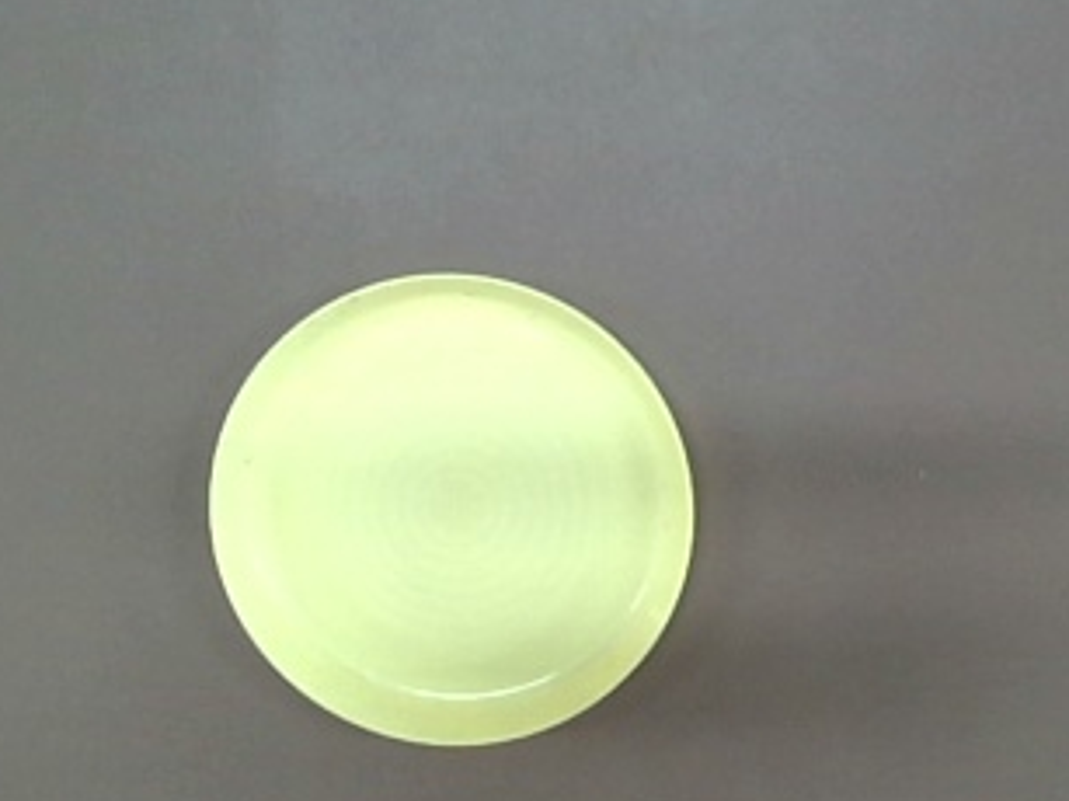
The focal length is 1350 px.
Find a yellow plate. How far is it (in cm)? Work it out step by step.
Location: (447, 468)
Opposite edges: (210, 510), (691, 510)
Size in pixels = 691 - 210 = 481 px
Physical size ≈ 18.8 cm
Distance = focal length * physical size / size in pixels = 1350 * 18.8 / 481 = 52.8 cm
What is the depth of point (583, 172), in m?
0.516
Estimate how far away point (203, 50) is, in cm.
50.6
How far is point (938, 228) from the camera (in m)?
0.522
